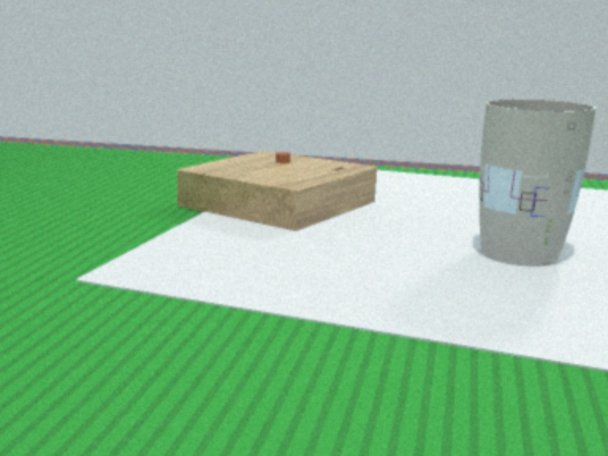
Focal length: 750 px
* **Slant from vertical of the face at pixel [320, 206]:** 0°
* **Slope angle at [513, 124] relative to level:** 90°
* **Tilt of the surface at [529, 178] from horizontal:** 87°
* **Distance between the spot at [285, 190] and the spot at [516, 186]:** 17.7 cm
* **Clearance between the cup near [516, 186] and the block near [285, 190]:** 12.8 cm
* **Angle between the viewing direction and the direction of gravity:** 74°
